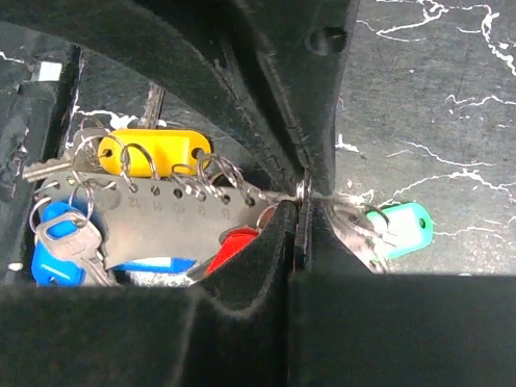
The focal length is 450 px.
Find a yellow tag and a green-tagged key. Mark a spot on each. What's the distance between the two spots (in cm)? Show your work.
Yellow tag: pixel (174, 146), depth ≈ 20.0 cm
Green-tagged key: pixel (409, 229), depth ≈ 21.4 cm
Gap in the image plane ≈ 11.4 cm
Depth gap = 21.4 − 20.0 = 1.4 cm
Total distance = √(gap in the image plane² + depth gap²) = √(11.4² + 1.4²) = 11.5 cm
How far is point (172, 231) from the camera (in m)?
0.186
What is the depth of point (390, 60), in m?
0.235
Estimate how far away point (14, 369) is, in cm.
3.0
